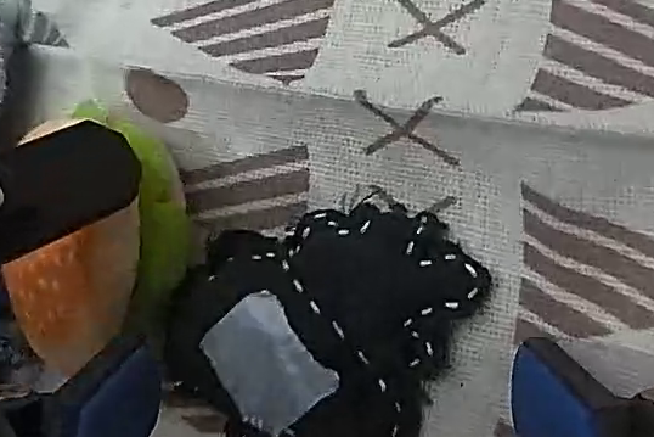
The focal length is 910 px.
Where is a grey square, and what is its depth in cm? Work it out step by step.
Position in the image: (269, 363)
Opposite edges: (226, 313), (303, 413)
Size in the image = sqrt((303 - 226)^2 + (413 - 313)^2) = 126 px
Actual size ≈ 2.3 cm
Distance = focal length * actual size / size in the image = 910 * 2.3 / 126 = 16.6 cm
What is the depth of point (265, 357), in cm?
16.2
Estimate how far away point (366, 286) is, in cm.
15.9
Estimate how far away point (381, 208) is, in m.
0.165
